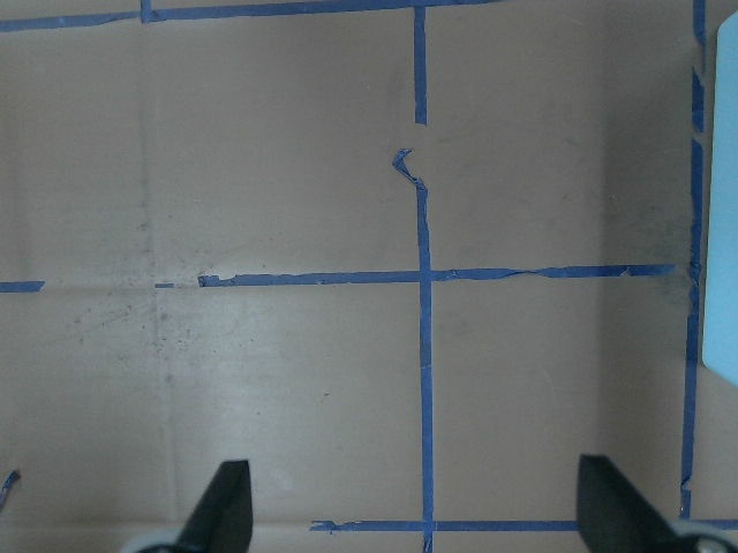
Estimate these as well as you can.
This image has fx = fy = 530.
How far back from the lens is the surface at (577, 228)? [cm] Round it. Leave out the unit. 47
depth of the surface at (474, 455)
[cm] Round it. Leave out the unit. 50
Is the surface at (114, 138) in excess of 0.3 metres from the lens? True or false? True
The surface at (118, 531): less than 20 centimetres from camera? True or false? False
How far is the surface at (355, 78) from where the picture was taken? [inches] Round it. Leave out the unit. 18
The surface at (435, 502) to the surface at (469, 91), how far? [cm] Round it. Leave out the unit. 38
